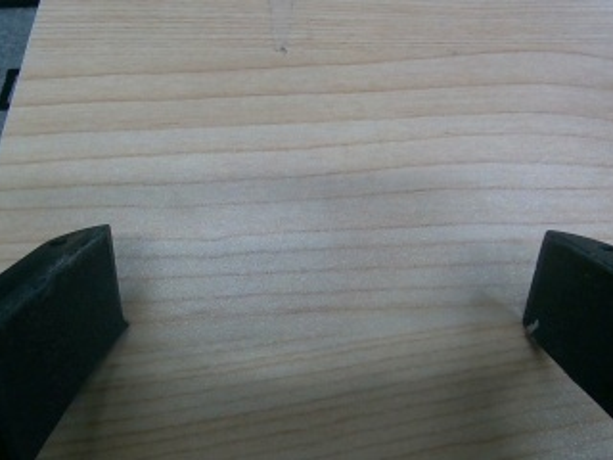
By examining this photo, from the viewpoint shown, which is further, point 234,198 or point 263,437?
point 234,198

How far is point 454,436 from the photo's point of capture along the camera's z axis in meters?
0.101

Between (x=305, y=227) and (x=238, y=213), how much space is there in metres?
0.019

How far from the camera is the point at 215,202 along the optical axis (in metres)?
0.119

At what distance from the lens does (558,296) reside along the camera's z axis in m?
0.086

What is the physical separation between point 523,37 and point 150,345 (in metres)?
0.162

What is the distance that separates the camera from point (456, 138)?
13.4 centimetres

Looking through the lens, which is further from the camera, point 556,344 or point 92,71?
point 92,71

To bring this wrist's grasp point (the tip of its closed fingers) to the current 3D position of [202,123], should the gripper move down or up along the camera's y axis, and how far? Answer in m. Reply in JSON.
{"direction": "up", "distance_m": 0.041}

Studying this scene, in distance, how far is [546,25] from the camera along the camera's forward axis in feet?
0.517

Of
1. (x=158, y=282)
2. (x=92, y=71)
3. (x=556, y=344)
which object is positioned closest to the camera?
(x=556, y=344)

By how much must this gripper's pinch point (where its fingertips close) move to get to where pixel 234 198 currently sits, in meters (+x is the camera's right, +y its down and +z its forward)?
(-0.024, -0.017, 0.006)

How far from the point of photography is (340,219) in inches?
4.72

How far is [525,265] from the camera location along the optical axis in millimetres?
120

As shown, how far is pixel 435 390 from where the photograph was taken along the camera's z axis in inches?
4.10

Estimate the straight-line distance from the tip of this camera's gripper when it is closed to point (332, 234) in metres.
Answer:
0.008

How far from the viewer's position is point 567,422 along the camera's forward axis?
104mm

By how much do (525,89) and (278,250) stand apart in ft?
0.335

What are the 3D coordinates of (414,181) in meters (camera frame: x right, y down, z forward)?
(0.032, -0.015, 0.127)

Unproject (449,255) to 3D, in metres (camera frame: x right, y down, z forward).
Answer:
(0.040, 0.007, 0.118)

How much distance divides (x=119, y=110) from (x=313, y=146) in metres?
0.062

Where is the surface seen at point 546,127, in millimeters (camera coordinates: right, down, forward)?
(78, -33, 139)

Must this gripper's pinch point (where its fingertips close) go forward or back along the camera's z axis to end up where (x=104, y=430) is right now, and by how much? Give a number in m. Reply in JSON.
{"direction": "back", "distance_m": 0.033}

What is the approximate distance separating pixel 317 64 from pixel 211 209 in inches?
2.52

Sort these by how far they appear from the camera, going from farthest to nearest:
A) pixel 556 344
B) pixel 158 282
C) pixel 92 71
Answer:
pixel 92 71 > pixel 158 282 > pixel 556 344

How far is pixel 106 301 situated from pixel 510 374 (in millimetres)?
97

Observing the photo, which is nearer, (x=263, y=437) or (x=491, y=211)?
(x=263, y=437)
